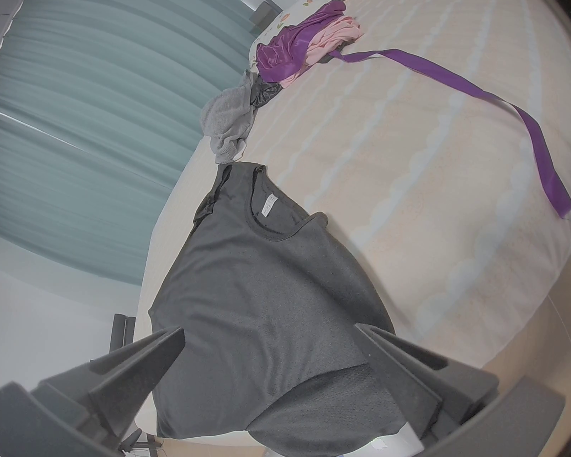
Operator: What's the distance from my viewpoint to pixel (300,356)?
a) 208 mm
b) 314 mm
c) 138 mm
d) 91 mm
Robot: c)
Operator: What's the distance from my viewpoint to pixel (124,283)?
a) 922 mm
b) 1879 mm
Robot: b)
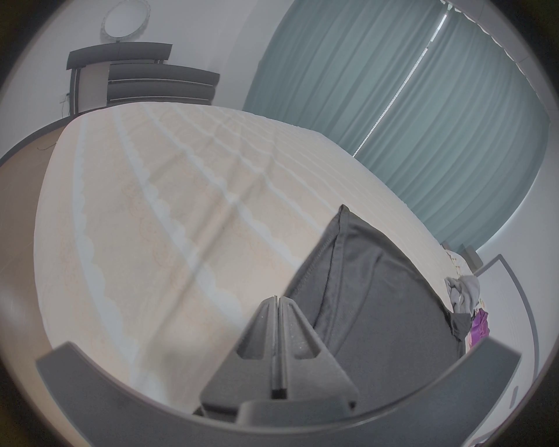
Operator: What's the distance from my viewpoint to pixel (250,107)?
a) 1061 mm
b) 4864 mm
c) 2928 mm
d) 1763 mm
Robot: d)
Operator: What's the distance from my viewpoint to pixel (204,122)?
a) 289 mm
b) 610 mm
Robot: a)
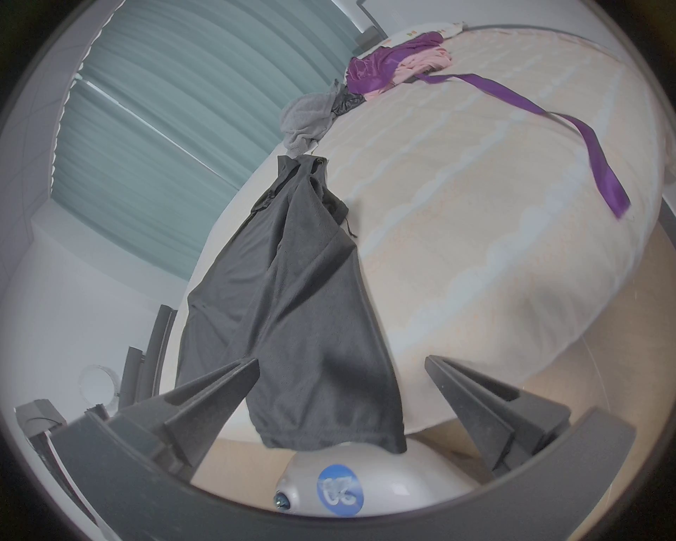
Operator: What's the distance from my viewpoint to pixel (339,180)?
a) 431 mm
b) 228 mm
Robot: b)
Operator: What's the distance from my viewpoint to pixel (369,152)?
a) 356 mm
b) 590 mm
c) 215 mm
Robot: c)
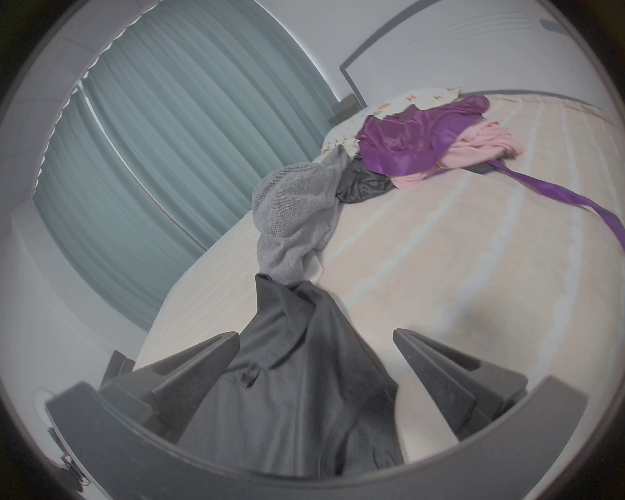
Operator: What's the distance from my viewpoint to pixel (385,307)?
a) 91 mm
b) 198 mm
c) 62 mm
d) 134 mm
Robot: d)
Operator: What's the distance from my viewpoint to pixel (267,123)?
a) 698 mm
b) 1089 mm
c) 287 mm
d) 448 mm
Robot: b)
